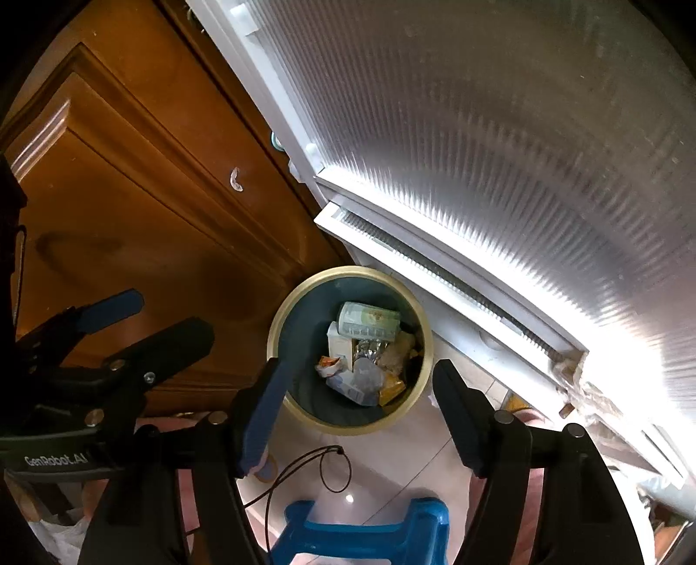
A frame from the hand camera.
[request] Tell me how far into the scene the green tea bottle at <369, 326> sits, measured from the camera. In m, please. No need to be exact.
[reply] Close to 0.46 m.
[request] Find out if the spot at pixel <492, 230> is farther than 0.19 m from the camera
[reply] no
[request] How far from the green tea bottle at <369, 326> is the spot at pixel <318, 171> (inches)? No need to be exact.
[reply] Approximately 12 in.
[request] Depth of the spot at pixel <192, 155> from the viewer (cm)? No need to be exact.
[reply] The camera is 16 cm from the spot at pixel <192, 155>.
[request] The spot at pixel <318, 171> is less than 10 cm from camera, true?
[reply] no
